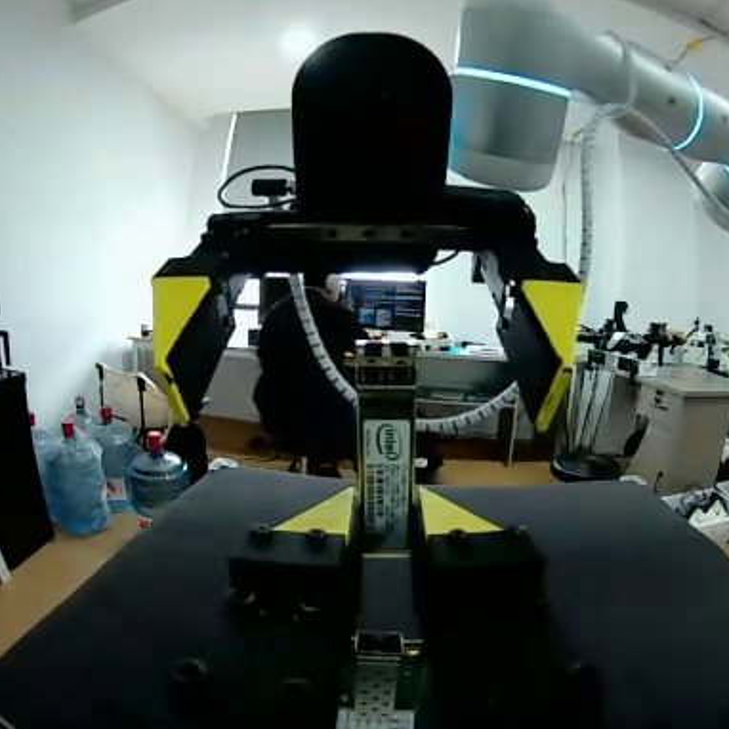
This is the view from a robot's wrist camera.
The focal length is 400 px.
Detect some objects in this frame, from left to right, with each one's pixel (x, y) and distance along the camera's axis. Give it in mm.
1. blue plastic water bottle: [77, 483]; 1205 mm
2. blue plastic water bottle: [113, 436]; 1492 mm
3. blue plastic water bottle: [155, 478]; 1238 mm
4. computer monitor: [399, 306]; 2686 mm
5. black office chair: [581, 464]; 1508 mm

